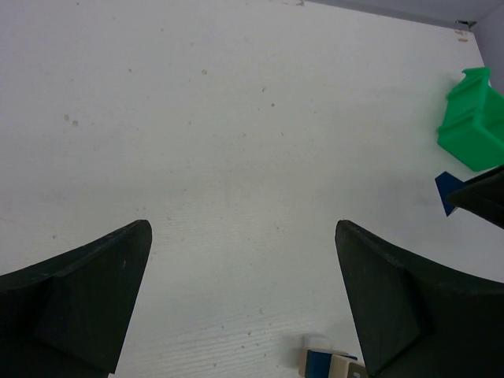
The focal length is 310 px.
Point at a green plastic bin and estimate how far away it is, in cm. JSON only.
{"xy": [471, 130], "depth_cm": 50.2}
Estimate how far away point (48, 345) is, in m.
0.079
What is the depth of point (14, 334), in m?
0.068
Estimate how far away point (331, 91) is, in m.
0.504
